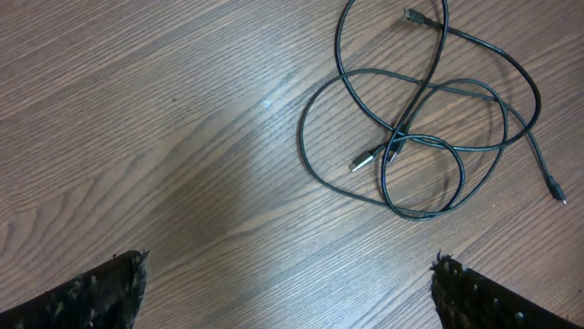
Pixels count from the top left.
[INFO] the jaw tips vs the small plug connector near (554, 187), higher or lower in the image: lower
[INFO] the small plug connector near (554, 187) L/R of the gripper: right
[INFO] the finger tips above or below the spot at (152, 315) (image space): above
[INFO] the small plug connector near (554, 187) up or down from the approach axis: down
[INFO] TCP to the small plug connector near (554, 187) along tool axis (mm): 249
